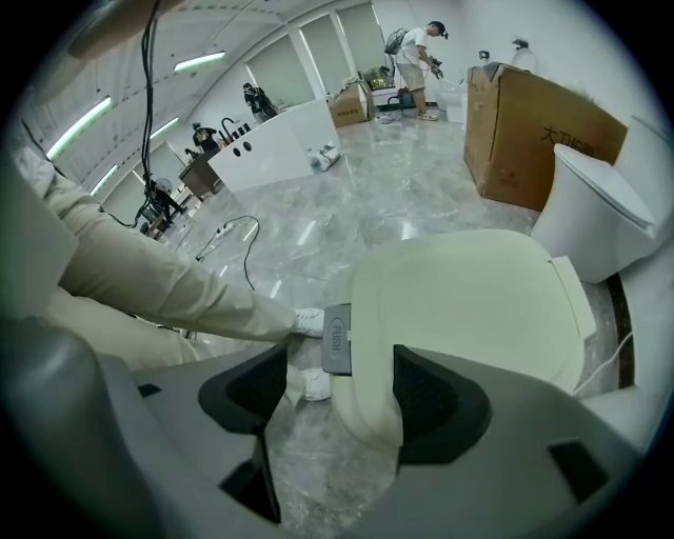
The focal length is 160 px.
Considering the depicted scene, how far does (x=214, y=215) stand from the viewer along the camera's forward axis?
1.617 meters

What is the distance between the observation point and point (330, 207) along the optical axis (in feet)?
2.965

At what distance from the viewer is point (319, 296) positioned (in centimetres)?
62.2

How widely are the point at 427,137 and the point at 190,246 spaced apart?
9.006 feet

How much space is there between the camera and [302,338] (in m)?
0.595

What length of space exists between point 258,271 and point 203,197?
9.825 ft

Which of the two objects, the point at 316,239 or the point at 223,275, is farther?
the point at 223,275

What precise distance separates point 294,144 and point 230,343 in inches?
55.26

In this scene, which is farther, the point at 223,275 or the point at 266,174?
the point at 266,174

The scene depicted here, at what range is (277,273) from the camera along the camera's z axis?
0.760m

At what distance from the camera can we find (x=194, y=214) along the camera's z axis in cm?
218.5

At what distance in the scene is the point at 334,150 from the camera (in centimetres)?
121.3

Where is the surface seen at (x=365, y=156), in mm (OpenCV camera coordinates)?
(236, -952, 1172)

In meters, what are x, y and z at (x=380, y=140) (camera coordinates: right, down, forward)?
(0.429, -1.292, 1.318)

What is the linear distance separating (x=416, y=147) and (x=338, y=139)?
2.621 ft

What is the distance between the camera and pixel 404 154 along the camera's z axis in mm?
1038

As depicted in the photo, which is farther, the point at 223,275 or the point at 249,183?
the point at 249,183

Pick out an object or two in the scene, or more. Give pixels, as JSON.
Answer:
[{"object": "cardboard box", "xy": [537, 127]}, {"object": "lid", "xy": [470, 305]}, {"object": "push button", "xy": [337, 339]}]
